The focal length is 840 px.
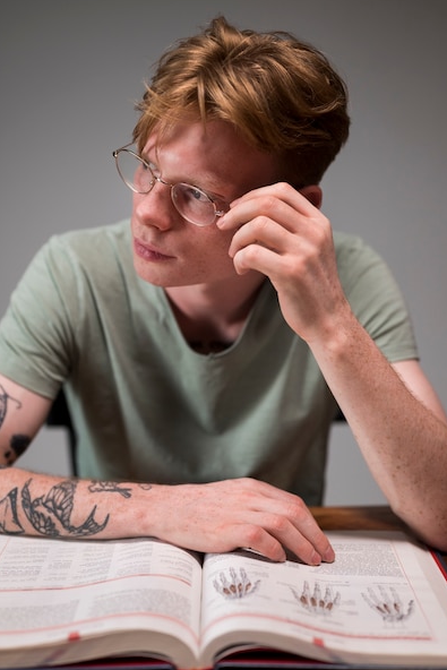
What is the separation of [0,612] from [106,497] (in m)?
0.28

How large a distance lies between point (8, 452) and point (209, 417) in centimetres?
39

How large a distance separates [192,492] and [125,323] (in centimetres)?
50

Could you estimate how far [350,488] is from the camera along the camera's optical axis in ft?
9.68

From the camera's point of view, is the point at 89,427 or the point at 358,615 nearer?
the point at 358,615

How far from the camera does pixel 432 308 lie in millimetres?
2774

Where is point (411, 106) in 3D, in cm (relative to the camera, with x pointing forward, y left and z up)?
(262, -59, 71)

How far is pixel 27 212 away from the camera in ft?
8.75

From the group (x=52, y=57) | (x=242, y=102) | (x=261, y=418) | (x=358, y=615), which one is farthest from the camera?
(x=52, y=57)

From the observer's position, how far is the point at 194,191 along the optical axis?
133 cm

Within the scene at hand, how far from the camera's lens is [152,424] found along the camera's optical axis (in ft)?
5.33

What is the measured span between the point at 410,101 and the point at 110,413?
5.09 ft

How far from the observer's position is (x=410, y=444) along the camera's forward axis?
4.18 feet

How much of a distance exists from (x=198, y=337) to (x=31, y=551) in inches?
23.4

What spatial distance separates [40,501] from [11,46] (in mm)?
1773

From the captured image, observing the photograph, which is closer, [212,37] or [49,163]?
[212,37]

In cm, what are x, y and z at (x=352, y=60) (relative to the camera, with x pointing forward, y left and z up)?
(257, -40, 84)

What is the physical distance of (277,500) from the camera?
114 cm

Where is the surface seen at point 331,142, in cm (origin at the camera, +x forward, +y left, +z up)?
(146, -19, 34)

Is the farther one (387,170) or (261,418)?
(387,170)

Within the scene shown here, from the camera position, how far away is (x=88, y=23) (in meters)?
2.53

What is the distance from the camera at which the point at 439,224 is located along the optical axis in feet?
8.88

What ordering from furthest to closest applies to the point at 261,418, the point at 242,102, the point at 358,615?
1. the point at 261,418
2. the point at 242,102
3. the point at 358,615
